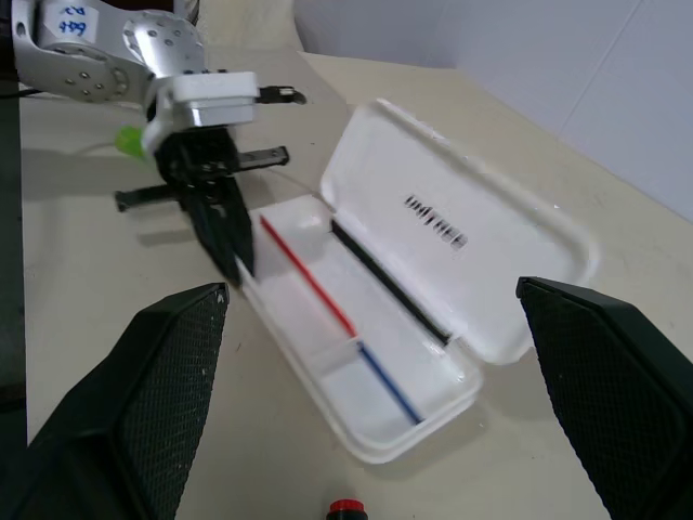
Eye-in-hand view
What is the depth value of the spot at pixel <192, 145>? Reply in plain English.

Along the camera's viewing axis, the spot at pixel <192, 145> is 26.8 centimetres out.

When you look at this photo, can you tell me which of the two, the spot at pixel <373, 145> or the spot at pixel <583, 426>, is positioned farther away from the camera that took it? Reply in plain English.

Between the spot at pixel <373, 145> and the spot at pixel <583, 426>, the one lying at greater depth is the spot at pixel <373, 145>.

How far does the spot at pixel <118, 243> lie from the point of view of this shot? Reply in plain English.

The estimated depth of the spot at pixel <118, 243> from the camera is 29.7 centimetres.

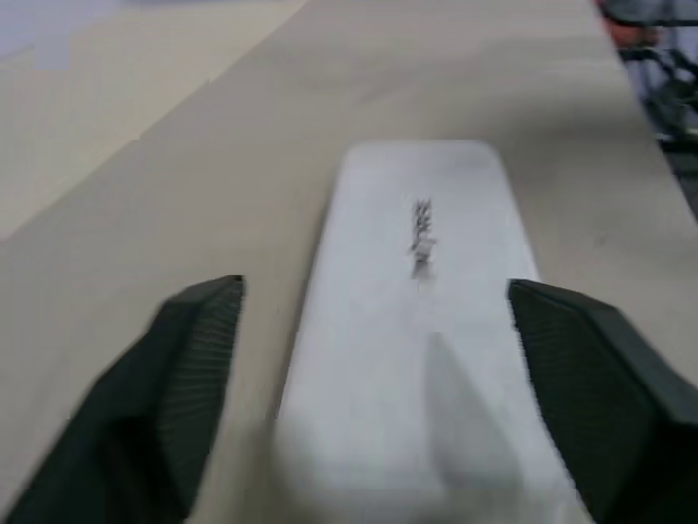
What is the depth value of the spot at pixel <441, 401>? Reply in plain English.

Along the camera's viewing axis, the spot at pixel <441, 401> is 11.5 centimetres out.

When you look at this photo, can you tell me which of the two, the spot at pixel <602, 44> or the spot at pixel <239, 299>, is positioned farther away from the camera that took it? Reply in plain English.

Between the spot at pixel <602, 44> and the spot at pixel <239, 299>, the one lying at greater depth is the spot at pixel <602, 44>.

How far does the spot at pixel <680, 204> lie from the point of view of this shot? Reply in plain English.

The estimated depth of the spot at pixel <680, 204> from the camera is 23.7 centimetres.

